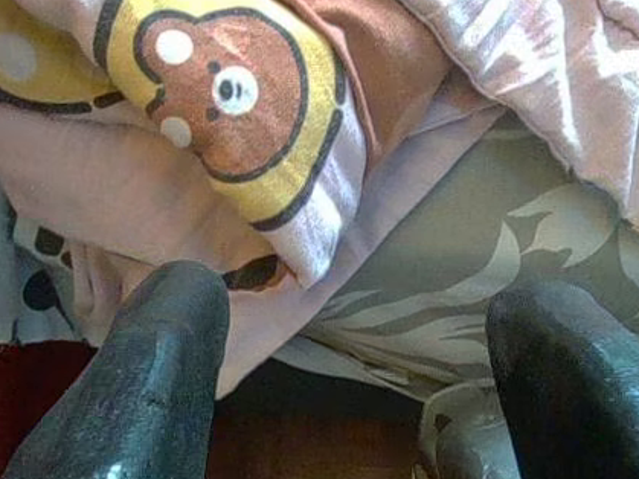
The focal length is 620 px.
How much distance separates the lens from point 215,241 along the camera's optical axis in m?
0.192

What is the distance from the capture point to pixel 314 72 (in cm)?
17.5

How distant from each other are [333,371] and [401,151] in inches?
7.42

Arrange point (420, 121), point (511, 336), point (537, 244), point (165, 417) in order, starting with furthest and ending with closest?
point (537, 244) > point (420, 121) > point (511, 336) > point (165, 417)

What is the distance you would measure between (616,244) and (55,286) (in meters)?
0.229

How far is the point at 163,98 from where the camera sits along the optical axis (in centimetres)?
16.3

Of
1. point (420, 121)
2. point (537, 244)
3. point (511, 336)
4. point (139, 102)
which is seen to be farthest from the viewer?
point (537, 244)

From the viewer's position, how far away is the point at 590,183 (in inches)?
8.92

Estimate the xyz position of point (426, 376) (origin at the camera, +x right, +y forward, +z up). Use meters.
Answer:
(0.060, 0.350, -0.078)

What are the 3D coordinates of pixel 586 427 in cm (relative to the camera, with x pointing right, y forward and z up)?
(3.0, 6.8, -2.1)

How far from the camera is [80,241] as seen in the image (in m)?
0.209

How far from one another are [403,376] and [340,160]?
20.8 cm

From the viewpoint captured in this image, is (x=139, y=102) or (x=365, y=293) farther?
(x=365, y=293)

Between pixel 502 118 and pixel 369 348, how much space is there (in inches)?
5.74

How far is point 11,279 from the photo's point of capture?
24.4 centimetres

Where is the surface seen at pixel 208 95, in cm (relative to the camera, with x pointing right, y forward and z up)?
(-3.0, 16.3, 3.8)

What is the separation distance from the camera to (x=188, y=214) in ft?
0.615

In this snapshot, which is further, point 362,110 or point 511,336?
point 362,110

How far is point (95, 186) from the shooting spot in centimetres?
19.1

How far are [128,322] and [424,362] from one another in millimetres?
270

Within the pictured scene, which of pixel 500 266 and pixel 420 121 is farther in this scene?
pixel 500 266

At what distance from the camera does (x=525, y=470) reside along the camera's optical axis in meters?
0.086

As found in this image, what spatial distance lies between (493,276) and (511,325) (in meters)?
0.175
